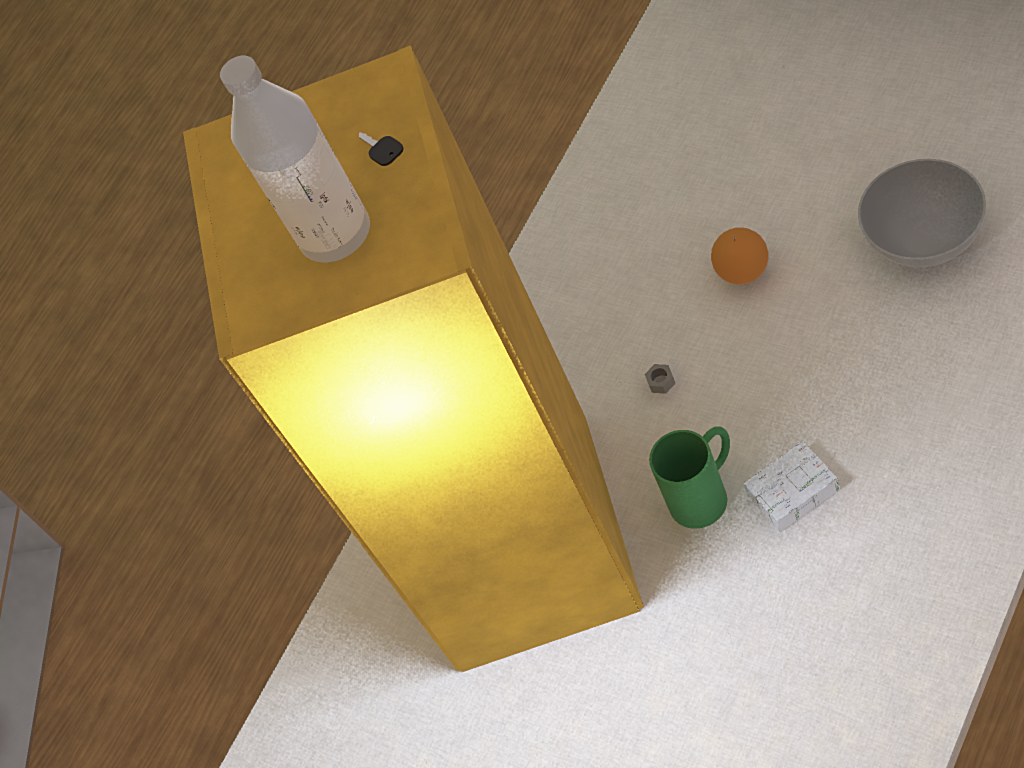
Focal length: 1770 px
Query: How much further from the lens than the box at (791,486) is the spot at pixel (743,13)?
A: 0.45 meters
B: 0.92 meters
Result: A: 0.45 meters
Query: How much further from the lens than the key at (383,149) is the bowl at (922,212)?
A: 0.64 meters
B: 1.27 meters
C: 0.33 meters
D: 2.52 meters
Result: A: 0.64 meters
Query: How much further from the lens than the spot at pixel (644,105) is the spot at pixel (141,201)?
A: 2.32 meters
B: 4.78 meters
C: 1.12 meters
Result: C: 1.12 meters
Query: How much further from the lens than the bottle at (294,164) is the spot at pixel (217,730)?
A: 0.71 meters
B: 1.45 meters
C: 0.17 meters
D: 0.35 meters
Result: B: 1.45 meters
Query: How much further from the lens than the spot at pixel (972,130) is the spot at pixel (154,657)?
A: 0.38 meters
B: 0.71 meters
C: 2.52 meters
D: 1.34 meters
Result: B: 0.71 meters
